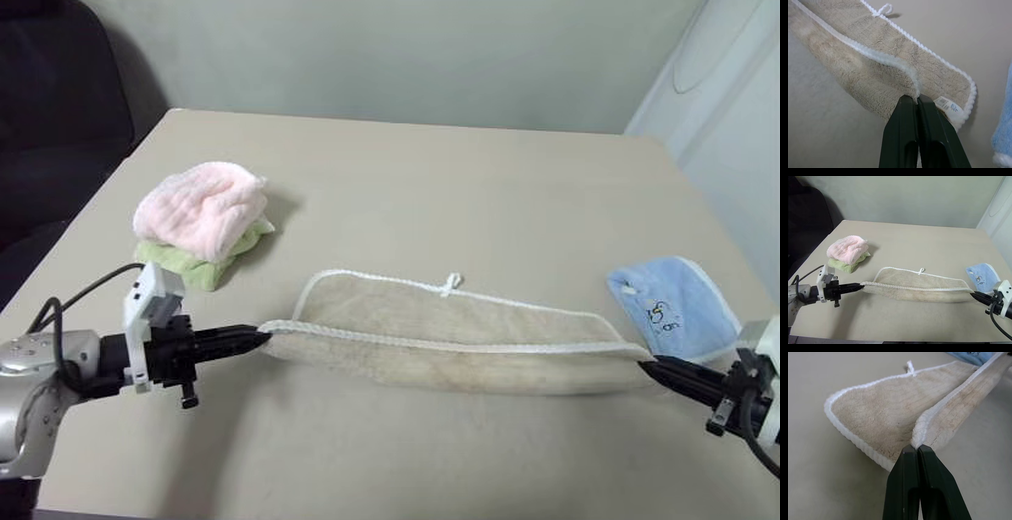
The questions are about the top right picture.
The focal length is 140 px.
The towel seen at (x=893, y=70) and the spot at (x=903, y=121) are 46 mm apart.
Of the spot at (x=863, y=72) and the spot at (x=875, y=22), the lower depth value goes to the spot at (x=863, y=72).
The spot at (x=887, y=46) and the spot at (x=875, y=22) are 47 mm apart.
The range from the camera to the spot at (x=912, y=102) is 79 mm.
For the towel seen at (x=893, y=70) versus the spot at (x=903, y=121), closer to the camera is the spot at (x=903, y=121).
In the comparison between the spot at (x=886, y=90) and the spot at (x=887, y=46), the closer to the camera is the spot at (x=886, y=90).
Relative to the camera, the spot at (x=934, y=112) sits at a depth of 71 mm.
